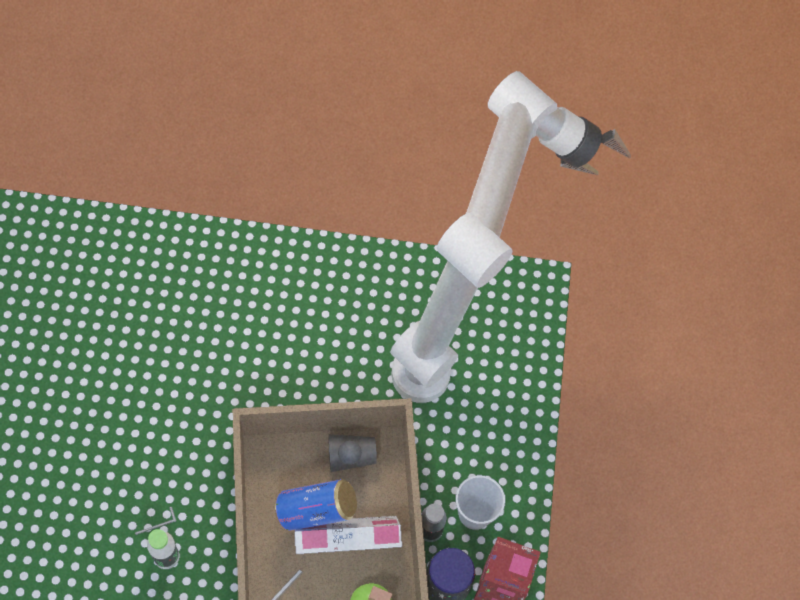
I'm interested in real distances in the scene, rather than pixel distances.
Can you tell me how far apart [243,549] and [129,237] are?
2.179ft

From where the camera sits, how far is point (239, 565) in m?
2.224

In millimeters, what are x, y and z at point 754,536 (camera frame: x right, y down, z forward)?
(792, 528, 3112)

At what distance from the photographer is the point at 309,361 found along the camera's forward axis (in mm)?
2492

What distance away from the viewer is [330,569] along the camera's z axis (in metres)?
2.345

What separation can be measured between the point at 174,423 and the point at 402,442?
40.0cm

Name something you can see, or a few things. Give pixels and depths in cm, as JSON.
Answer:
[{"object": "bottle", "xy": [433, 522], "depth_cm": 227.5}, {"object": "cup", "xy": [479, 501], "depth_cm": 240.2}]

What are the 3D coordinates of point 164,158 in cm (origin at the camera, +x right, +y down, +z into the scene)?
(-57.7, -34.7, 341.6)

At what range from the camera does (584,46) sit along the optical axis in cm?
359.8

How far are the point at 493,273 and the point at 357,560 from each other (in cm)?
56.5

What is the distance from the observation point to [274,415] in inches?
92.10

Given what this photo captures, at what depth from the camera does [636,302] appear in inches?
130.79

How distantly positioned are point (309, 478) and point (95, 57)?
1570mm

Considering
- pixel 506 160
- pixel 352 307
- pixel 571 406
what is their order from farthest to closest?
pixel 571 406
pixel 352 307
pixel 506 160

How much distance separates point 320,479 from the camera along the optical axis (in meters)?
2.405

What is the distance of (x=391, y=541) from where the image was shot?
227.9 centimetres

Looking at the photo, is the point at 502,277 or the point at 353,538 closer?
the point at 353,538

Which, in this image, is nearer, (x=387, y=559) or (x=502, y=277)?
(x=387, y=559)
